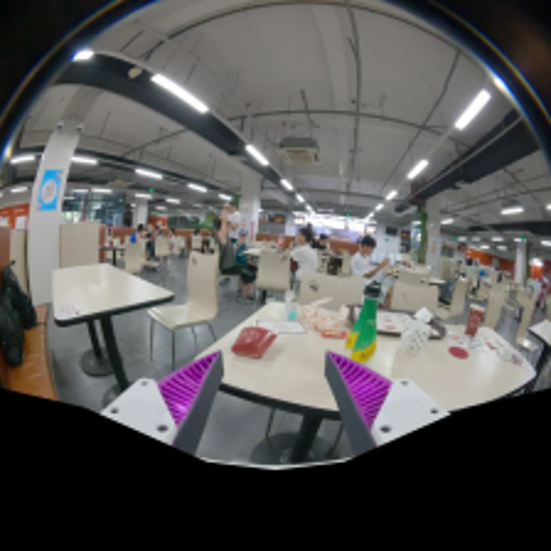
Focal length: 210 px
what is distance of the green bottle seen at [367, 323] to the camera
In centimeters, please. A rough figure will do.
40 cm
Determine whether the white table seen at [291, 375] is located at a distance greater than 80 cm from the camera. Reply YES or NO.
NO
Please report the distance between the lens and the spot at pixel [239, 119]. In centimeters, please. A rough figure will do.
363 cm
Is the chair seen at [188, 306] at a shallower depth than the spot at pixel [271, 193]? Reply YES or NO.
YES
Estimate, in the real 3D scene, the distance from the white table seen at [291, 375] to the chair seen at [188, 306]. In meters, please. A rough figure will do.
1.42 m
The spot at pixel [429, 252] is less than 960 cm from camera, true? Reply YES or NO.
YES
